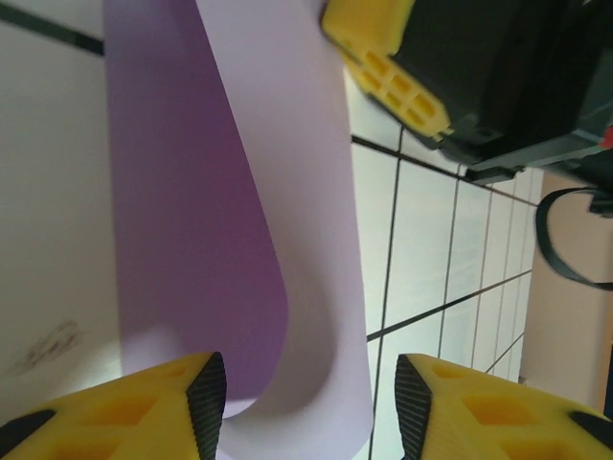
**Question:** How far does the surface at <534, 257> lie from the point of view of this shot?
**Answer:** Approximately 62.9 centimetres.

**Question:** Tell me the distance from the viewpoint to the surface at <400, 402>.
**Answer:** Approximately 9.0 centimetres.

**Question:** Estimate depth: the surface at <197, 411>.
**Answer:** Approximately 7.5 centimetres.

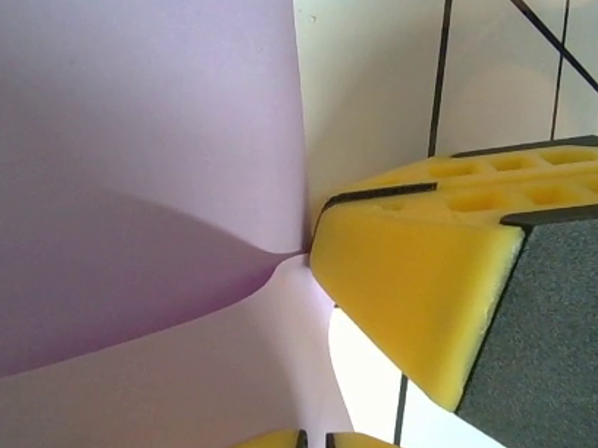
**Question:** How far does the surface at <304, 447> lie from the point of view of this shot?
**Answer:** Approximately 8.5 centimetres.

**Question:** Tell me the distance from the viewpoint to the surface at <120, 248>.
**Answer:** Approximately 8.9 centimetres.

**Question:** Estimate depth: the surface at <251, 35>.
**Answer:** Approximately 10.6 centimetres.

